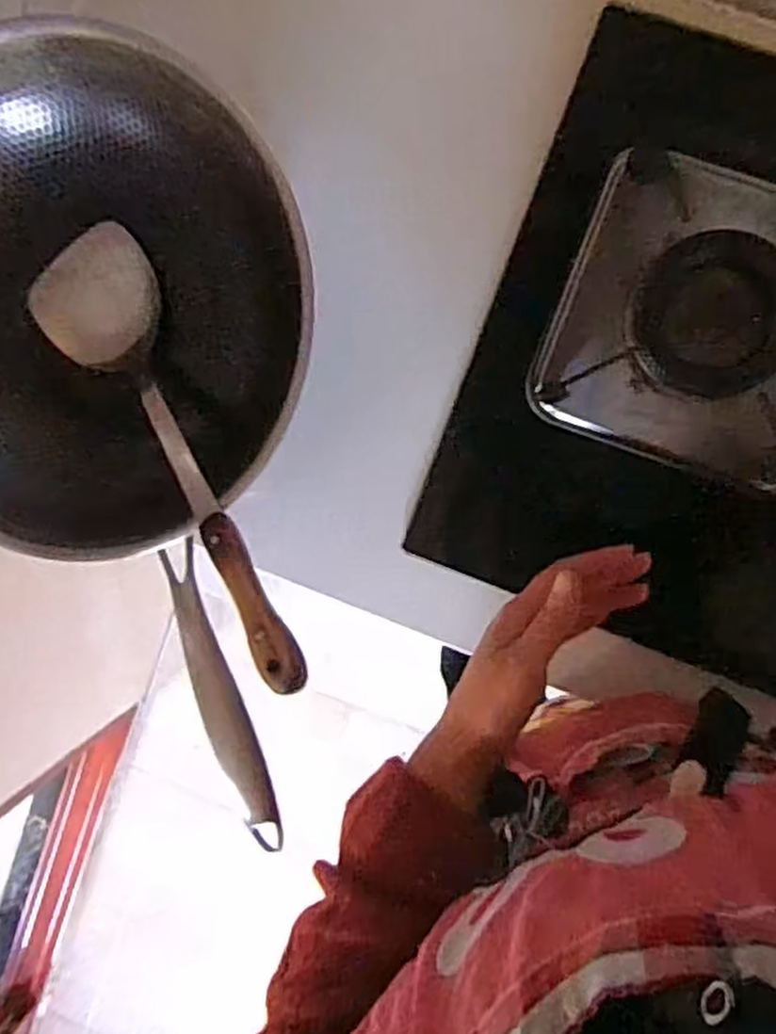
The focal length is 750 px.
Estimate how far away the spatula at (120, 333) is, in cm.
51.9
